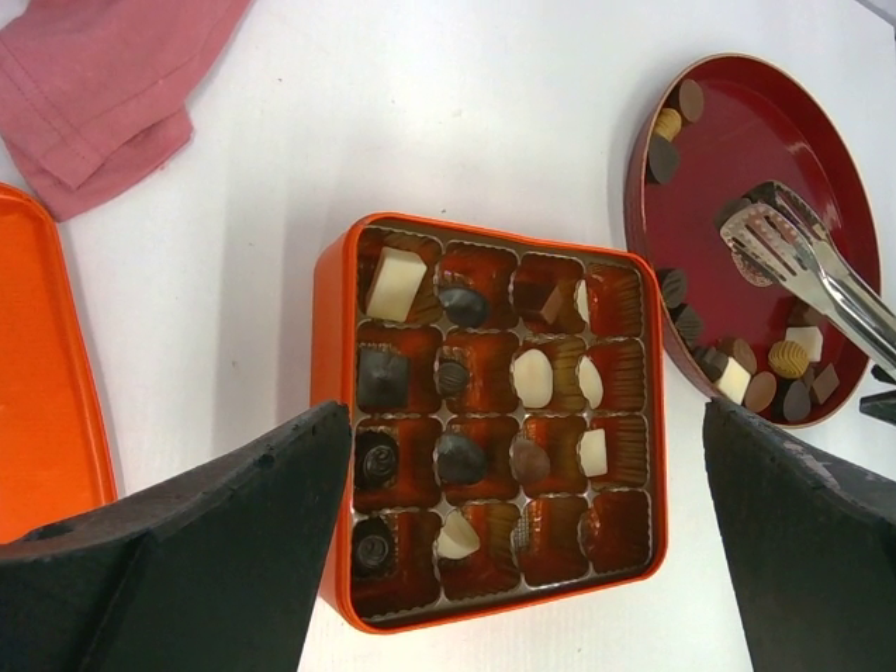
**Question:** If one sentence says the orange lid is not left of centre and another says the orange lid is not right of centre, which sentence is correct, the first or the second?
[A] the second
[B] the first
**Answer:** A

**Question:** After a horizontal flip of this photo, the gripper would be on which side of the orange lid: right or left?
[A] right
[B] left
**Answer:** B

